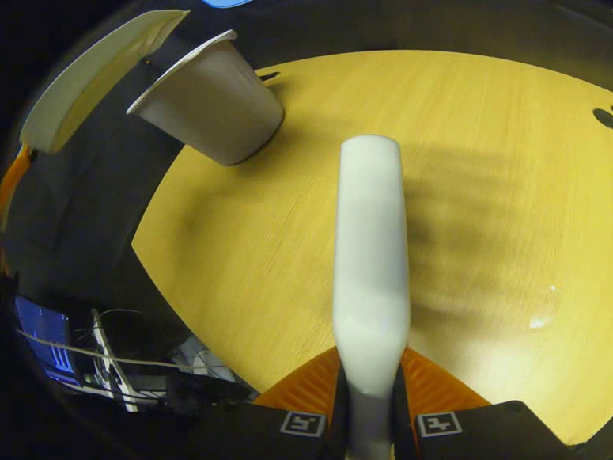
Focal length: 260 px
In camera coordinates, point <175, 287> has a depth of 19.0in.
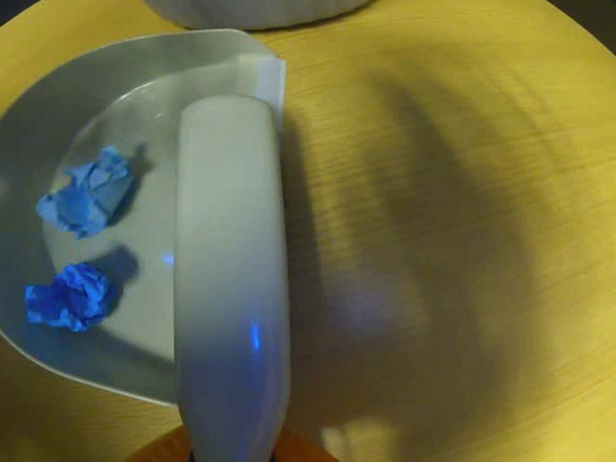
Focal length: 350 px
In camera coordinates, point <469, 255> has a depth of 7.9in.
